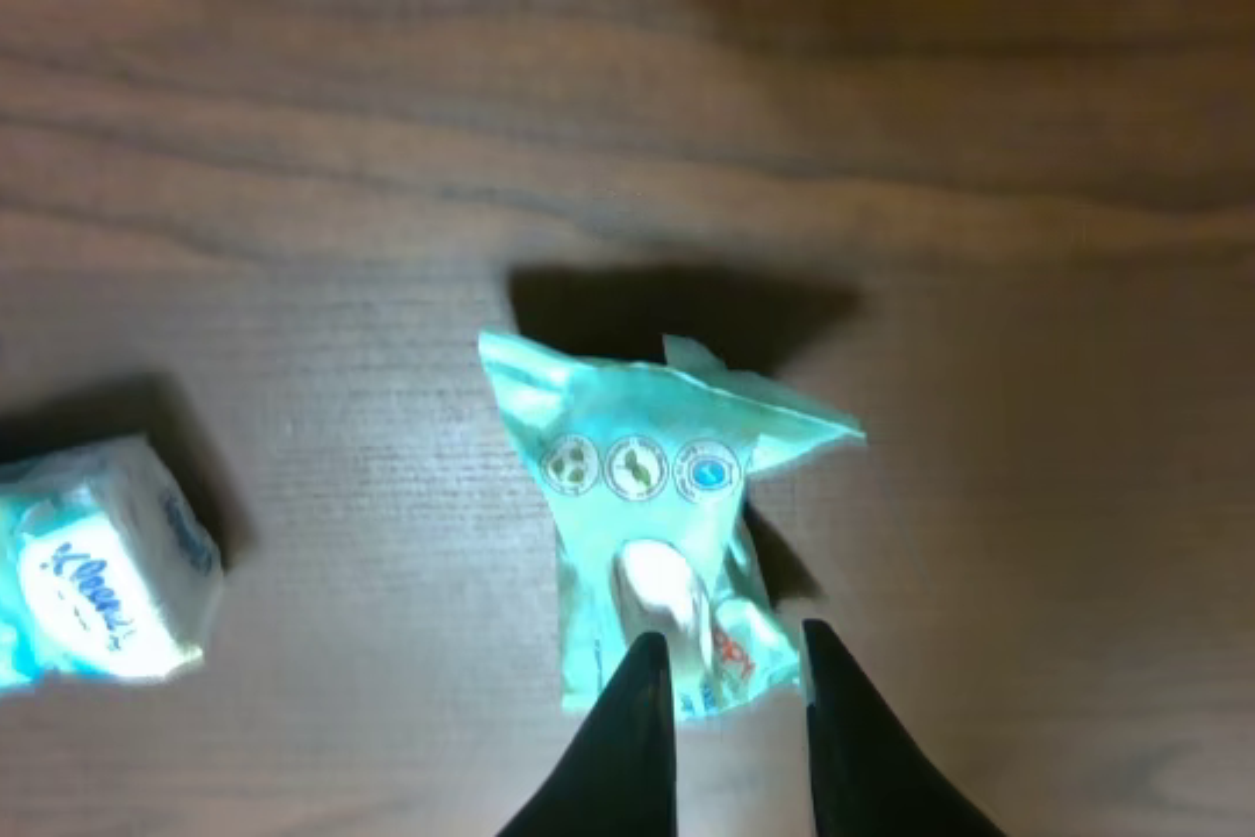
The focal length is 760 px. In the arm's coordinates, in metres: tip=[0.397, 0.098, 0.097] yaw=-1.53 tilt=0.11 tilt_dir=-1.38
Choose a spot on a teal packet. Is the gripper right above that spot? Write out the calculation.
Teal packet: pixel (101, 561)
Spot straight below the gripper: (685, 477)
Offset right in the image ≈ -0.126 m
Offset up in the image ≈ -0.025 m
Image right, in the arm's axes = (cos(yaw), sin(yaw)) = (cos(-1.53), sin(-1.53)) = (0.041, -0.999)
Image up, in the arm's axes = (-sin(yaw), cos(yaw)) = (0.999, 0.041)
Move = offset right × image right + offset up × image up = -0.126 × (0.041, -0.999) + (-0.025) × (0.999, 0.041) = (-0.030, 0.125) m
Goal = tip + move = (0.397, 0.098) + (-0.030, 0.125) = (0.367, 0.223) m
Distance to move = √((-0.030)² + 0.125²) = 0.129 m
Lined up (within 0.02 m)? 0.129 ≥ 0.02, so no
